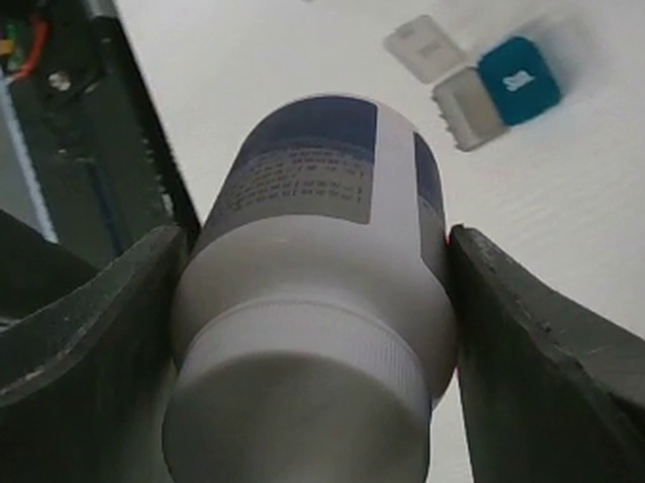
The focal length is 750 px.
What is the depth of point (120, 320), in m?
0.097
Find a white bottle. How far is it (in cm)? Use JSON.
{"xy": [307, 362], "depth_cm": 9.9}
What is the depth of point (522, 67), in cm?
36.3
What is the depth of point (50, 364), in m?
0.080
